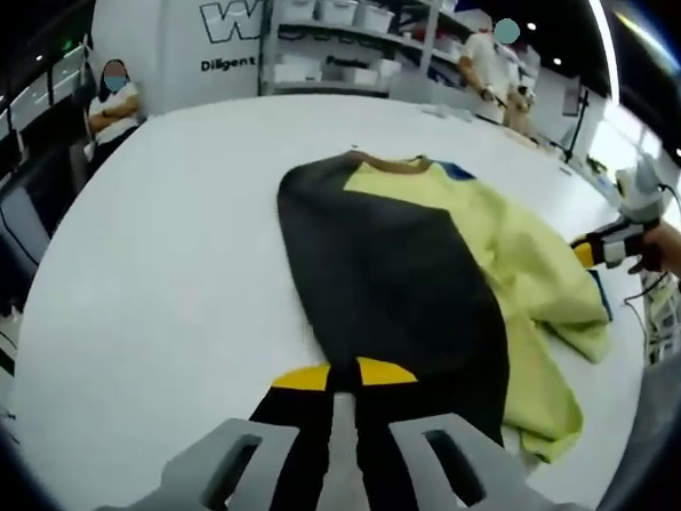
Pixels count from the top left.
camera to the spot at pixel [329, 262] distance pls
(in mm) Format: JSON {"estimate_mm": 168}
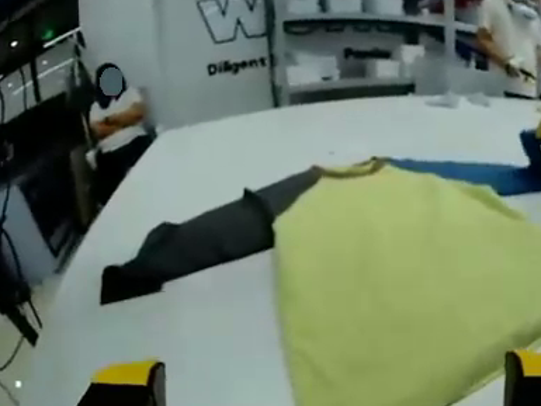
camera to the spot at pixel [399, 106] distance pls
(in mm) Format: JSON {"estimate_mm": 969}
